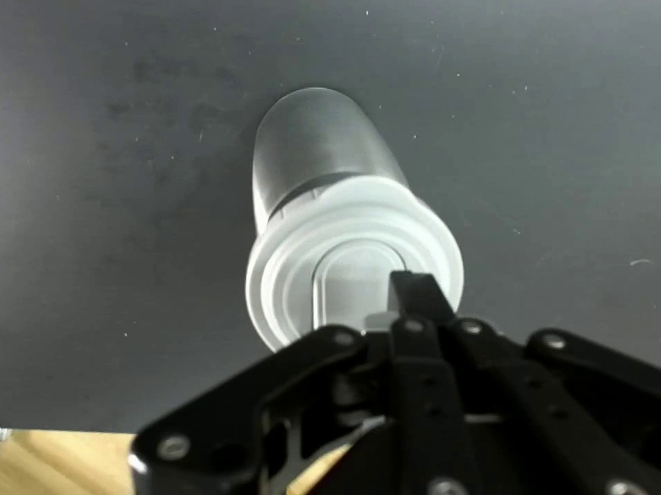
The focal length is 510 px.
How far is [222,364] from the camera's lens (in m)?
0.50

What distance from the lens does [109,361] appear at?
48.5 centimetres

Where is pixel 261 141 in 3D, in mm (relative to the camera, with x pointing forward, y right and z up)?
(342, -46, 72)

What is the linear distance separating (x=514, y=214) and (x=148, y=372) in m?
0.38

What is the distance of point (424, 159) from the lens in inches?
16.80

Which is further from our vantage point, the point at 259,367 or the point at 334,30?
the point at 334,30

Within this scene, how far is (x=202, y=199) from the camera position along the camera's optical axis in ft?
1.38

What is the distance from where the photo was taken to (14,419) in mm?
505

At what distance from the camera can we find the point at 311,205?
18.4 cm

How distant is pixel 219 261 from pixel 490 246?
249 millimetres

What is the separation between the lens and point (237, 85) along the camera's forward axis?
38.4cm

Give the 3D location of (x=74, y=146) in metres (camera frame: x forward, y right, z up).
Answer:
(0.392, -0.200, 0.079)

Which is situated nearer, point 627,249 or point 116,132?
point 116,132

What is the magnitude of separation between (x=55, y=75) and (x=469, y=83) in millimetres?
313

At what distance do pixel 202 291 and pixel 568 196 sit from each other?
34.1cm

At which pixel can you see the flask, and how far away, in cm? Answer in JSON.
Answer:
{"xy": [321, 138], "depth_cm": 26.3}

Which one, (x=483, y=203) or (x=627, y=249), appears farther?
(x=627, y=249)

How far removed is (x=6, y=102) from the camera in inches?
14.67
